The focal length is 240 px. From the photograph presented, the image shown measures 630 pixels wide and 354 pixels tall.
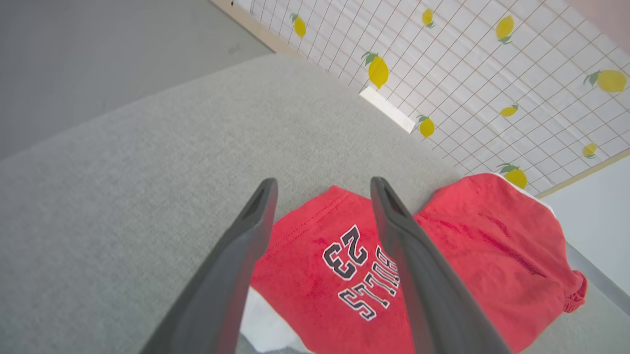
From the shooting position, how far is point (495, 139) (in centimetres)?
76.5

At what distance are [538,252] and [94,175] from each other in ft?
1.41

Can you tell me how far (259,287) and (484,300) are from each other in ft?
0.62

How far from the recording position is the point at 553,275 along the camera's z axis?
0.778 feet

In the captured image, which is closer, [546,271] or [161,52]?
[546,271]

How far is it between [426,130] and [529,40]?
36.3cm

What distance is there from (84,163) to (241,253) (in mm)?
204

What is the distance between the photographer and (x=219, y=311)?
0.200 feet

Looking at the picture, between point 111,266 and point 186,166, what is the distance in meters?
0.09

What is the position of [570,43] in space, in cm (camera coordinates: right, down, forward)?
(63.1, -30.4, 55.9)

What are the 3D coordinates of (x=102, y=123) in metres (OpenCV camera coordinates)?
(-0.200, -0.041, 0.219)

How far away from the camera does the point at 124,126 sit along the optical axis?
0.22m

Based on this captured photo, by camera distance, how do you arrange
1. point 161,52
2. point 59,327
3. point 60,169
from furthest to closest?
point 161,52 > point 60,169 > point 59,327

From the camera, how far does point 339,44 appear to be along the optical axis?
85.3 centimetres

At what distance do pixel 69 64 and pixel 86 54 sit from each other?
61mm

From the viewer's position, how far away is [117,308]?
0.468 feet

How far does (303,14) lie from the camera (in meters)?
0.86

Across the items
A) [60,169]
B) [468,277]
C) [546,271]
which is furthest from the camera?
[546,271]

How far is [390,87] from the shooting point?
0.85 m

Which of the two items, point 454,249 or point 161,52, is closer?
point 454,249

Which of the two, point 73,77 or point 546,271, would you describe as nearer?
point 546,271

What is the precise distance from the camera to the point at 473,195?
0.32m

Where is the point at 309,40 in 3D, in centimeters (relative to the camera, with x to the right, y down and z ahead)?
(-2.2, -47.6, 90.5)
